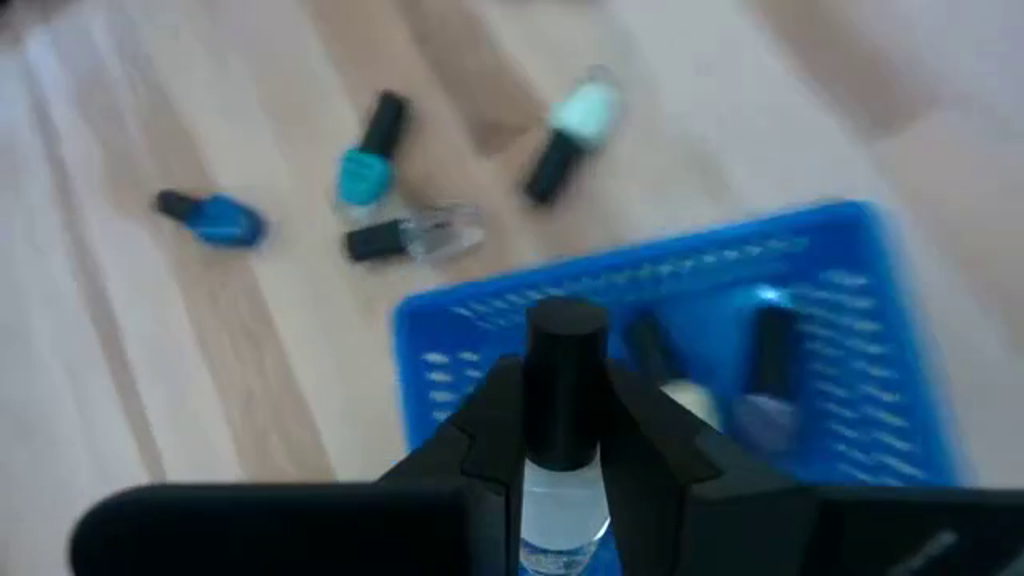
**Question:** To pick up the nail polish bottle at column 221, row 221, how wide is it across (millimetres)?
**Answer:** about 25 mm

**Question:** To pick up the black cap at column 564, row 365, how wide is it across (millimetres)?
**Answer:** about 13 mm

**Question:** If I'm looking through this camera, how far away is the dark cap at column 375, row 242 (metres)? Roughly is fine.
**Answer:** about 0.23 m

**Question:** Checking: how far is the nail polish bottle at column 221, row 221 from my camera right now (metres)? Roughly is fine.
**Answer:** about 0.25 m

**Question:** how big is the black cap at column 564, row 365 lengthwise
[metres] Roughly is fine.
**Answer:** about 0.03 m

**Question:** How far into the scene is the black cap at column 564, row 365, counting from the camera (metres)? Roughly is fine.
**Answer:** about 0.08 m

